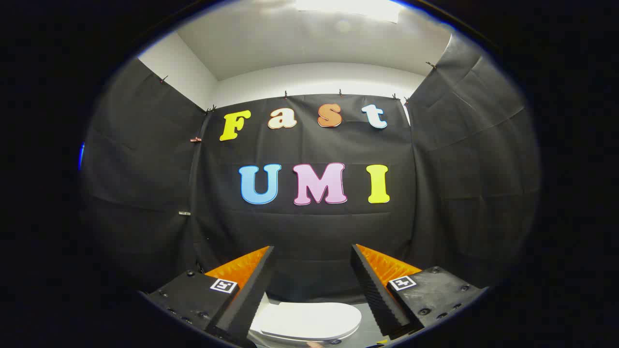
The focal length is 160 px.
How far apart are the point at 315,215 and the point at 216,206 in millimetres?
755

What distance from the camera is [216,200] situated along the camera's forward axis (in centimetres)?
105.0

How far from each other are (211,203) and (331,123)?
123.8 centimetres

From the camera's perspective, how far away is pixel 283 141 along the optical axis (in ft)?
3.97

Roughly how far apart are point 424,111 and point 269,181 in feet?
4.78

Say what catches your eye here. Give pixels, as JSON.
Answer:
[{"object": "grey floor strip", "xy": [368, 328]}, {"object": "white toilet lid", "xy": [309, 320]}, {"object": "light panel", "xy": [348, 7]}]

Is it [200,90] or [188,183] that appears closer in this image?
[188,183]

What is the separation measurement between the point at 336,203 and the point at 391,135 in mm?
827

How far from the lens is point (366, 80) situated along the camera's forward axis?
1816mm

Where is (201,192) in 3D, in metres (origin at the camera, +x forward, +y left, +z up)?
(1.068, 0.928, -0.110)

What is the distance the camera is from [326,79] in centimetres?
184.7

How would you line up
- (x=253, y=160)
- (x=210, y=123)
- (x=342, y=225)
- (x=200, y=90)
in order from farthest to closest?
(x=200, y=90)
(x=210, y=123)
(x=253, y=160)
(x=342, y=225)

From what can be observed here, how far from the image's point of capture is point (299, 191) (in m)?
1.07

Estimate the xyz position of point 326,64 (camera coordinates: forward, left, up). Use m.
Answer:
(2.033, -0.214, 2.339)

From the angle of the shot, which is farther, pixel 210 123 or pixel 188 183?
pixel 210 123

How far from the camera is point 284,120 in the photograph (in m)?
1.29

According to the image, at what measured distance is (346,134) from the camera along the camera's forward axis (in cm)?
122.1

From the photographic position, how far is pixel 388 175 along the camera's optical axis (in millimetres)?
1077
